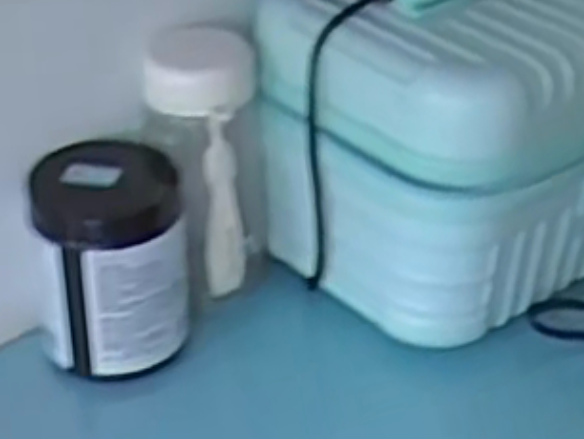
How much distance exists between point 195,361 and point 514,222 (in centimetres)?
21.1

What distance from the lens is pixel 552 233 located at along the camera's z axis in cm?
70.5

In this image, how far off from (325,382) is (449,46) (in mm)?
221

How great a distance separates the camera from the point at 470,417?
733 millimetres

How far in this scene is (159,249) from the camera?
669 mm

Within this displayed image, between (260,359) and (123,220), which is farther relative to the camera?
(260,359)

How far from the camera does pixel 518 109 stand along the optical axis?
2.088 ft

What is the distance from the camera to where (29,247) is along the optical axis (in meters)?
0.704

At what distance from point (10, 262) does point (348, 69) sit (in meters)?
0.227

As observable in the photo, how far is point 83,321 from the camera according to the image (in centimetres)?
69.9

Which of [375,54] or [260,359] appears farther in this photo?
[260,359]

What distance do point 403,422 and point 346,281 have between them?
0.306ft

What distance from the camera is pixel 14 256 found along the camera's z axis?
0.702 m

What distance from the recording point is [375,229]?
27.52 inches

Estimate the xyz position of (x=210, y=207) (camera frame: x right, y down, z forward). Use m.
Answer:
(-0.048, -0.007, 0.711)

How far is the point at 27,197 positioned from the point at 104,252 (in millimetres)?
56

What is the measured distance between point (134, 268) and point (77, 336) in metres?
0.069

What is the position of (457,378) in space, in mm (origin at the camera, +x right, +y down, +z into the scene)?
(101, 98, 736)

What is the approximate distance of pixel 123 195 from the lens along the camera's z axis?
0.672m

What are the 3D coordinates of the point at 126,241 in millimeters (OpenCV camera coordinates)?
(-91, 12, 658)

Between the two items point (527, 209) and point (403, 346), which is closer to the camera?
point (527, 209)
